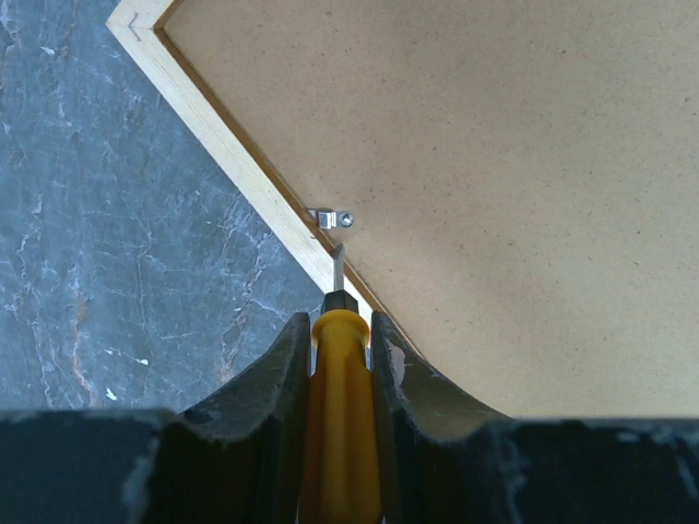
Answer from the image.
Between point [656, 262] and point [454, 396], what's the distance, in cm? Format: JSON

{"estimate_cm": 14.6}

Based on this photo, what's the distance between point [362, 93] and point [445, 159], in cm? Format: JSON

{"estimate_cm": 4.1}

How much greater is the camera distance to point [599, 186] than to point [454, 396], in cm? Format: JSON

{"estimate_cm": 9.4}

